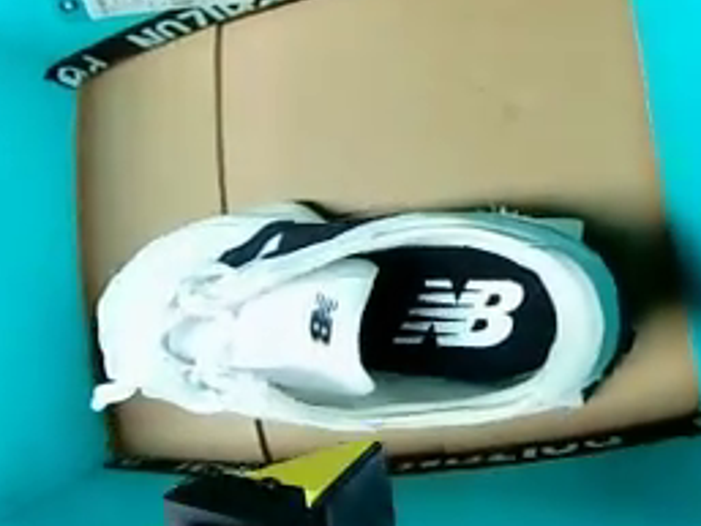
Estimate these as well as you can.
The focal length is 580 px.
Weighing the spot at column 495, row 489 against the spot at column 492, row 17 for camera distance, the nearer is the spot at column 495, row 489.
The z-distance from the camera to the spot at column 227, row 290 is 23.8 centimeters.
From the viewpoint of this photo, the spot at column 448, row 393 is 22.3 centimeters away.
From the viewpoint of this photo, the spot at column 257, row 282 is 22.9 centimeters away.
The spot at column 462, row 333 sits 24.7 centimeters from the camera.
